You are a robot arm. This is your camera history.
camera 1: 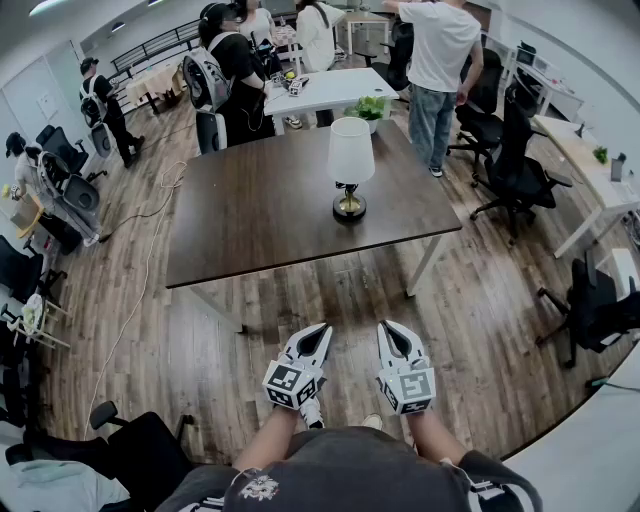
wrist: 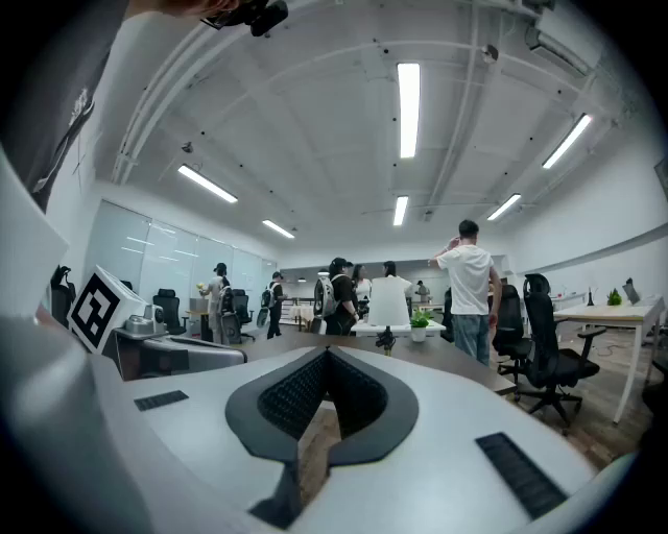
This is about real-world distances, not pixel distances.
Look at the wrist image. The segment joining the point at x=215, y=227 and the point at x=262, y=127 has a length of 2.66 m.
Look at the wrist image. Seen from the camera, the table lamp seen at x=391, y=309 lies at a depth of 0.51 m.
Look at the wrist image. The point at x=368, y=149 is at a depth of 2.36 m.
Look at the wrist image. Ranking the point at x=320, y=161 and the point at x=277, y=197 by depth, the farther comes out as the point at x=277, y=197.
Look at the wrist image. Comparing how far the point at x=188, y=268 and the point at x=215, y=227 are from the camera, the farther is the point at x=215, y=227.
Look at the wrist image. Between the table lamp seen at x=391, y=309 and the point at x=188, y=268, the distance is 3.92 m.
